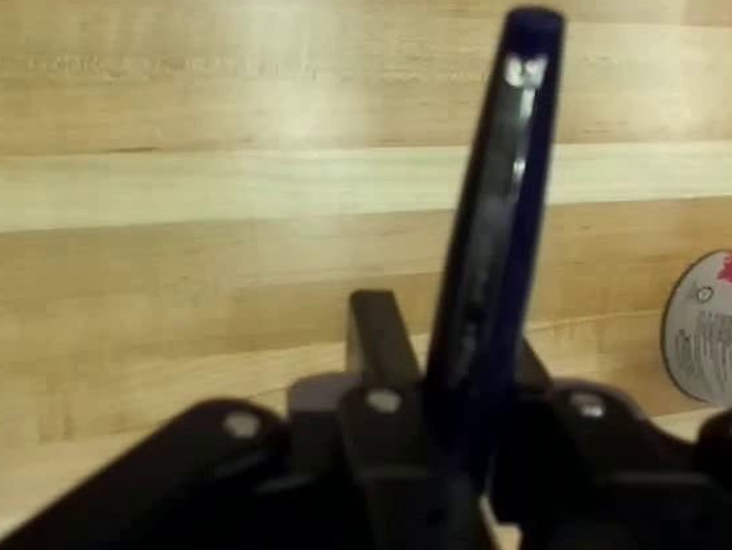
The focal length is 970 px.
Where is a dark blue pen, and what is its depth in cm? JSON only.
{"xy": [497, 189], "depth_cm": 13.0}
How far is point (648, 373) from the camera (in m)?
0.458
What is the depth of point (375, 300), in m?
0.165
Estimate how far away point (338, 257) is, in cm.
38.9
